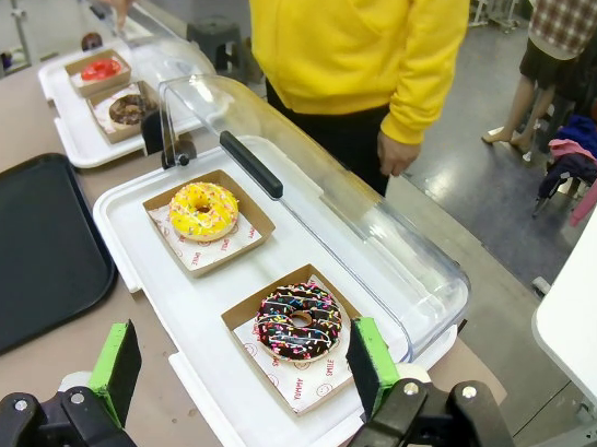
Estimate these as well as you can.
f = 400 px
Q: In the displayed image, does the donut seen at (307,302) lie down or up relative to the white tray seen at (252,420)?
A: Up
Q: Does the donut seen at (307,302) have a width above 7 in? Write 1 for yes and 0 for no.
A: 0
Q: can you tell me if the black tray seen at (28,263) is down or up from the white tray seen at (252,420) in the picture?
A: Up
Q: Which horizontal direction in the frame leads the donut seen at (307,302) to the black tray seen at (28,263)?
A: Left
Q: Against the black tray seen at (28,263), is the white tray seen at (252,420) positioned right or left in this shot?
A: Right
